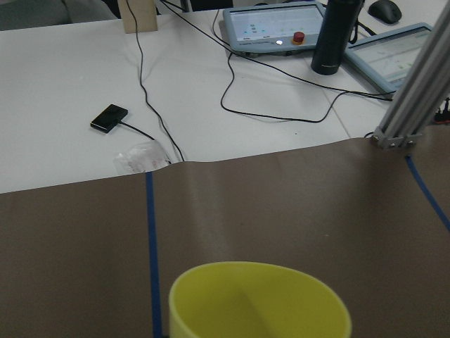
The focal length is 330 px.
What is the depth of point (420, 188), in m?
0.470
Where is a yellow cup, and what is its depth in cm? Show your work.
Location: (223, 299)
Edge pixels: (169, 299), (340, 299)
Size in the image = 340 - 169 = 171 px
Real size: about 7.8 cm
Distance = focal length * real size / size in the image = 330 * 7.8 / 171 = 15.1 cm
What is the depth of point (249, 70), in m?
0.736
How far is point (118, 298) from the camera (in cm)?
38.8
